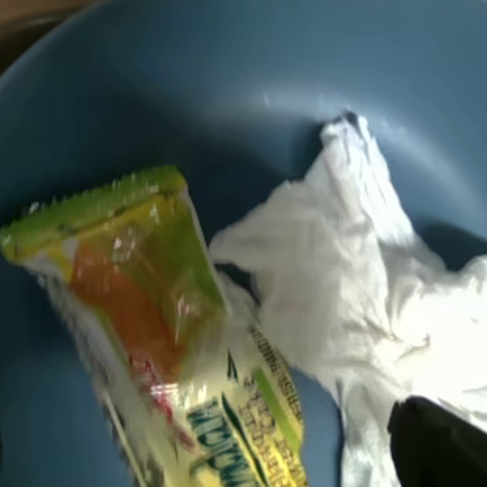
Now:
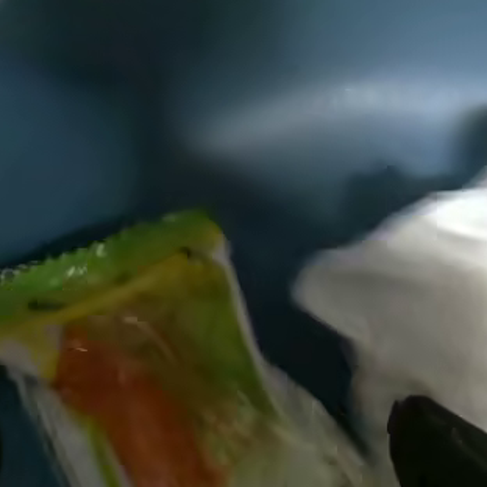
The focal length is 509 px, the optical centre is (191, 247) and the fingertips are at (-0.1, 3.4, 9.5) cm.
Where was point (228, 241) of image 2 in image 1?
[188, 186]
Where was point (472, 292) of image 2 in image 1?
[317, 241]
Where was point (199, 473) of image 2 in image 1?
[170, 346]
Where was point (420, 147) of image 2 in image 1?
[276, 144]
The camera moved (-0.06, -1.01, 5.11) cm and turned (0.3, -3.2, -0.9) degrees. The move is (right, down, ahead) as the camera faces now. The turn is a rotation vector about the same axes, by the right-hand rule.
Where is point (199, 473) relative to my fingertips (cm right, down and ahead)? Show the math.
In image 1: (170, 346)
Lens distortion: small
With the camera's turn undone = (170, 346) rotated by (-0.3, 3.2, 0.9) degrees = (197, 349)
Parallax in y = 349 − 473 = -124 px
Pixels from centre = 349 − 247 = 102 px
Depth = (focal length × move down − pixels from centre × move ahead) ÷ parallax = (509 × (-1.01) − 102 × 5.11) ÷ (-124) = (-514.09 − 521.22) ÷ (-124) = -1035.31 ÷ (-124) = 8.3 cm
Right of the camera = (x − centre x) × depth ÷ focal length = (199 − 191) × 8.3 ÷ 509 = 0.1 cm
Down from the camera = (y − centre y) × depth ÷ focal length = (473 − 247) × 8.3 ÷ 509 = 3.7 cm
Offset = (right, down, depth) − fingertips = (0.1, 3.7, 8.3) − (-0.1, 3.4, 9.5) = (0.2, 0.3, -1.2) cm
Between the fingers? yes
